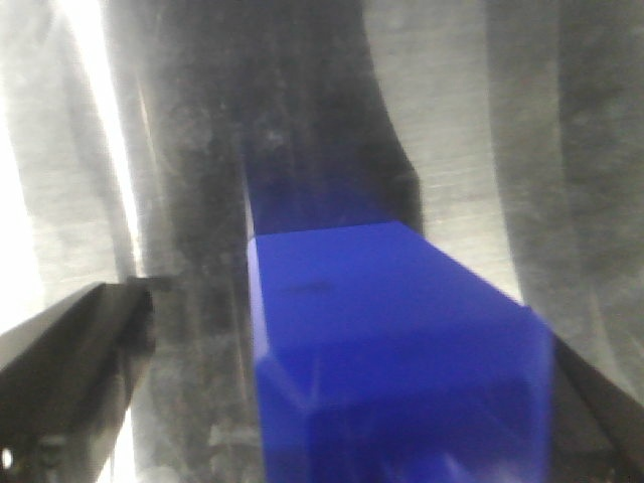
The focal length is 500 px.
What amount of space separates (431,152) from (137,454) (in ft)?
0.34

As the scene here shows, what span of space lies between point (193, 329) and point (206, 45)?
65 millimetres

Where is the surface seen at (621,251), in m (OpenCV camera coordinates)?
(0.082, 0.009, 0.131)

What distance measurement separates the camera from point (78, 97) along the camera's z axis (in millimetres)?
105

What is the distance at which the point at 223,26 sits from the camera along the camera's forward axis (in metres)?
0.10

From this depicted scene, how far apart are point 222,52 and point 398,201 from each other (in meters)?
0.05

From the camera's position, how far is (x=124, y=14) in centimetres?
10.3

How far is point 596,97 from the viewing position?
122 millimetres

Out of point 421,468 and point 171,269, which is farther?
point 171,269

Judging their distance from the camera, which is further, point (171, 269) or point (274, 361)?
point (171, 269)

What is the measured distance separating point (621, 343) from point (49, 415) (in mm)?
138

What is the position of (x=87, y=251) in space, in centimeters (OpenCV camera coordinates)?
(-5.0, 0.7, 11.3)

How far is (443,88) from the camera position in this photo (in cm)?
11.5

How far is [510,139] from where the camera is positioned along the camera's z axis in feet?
0.40

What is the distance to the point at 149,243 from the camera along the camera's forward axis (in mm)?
113

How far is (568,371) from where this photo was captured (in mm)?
82

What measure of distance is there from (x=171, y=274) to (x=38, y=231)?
0.03 metres

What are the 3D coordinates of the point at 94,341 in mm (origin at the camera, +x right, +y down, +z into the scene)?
(-38, 22, 90)

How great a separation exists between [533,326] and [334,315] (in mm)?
27

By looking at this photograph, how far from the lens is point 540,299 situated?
129 millimetres

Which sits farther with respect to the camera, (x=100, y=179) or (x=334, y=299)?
(x=100, y=179)
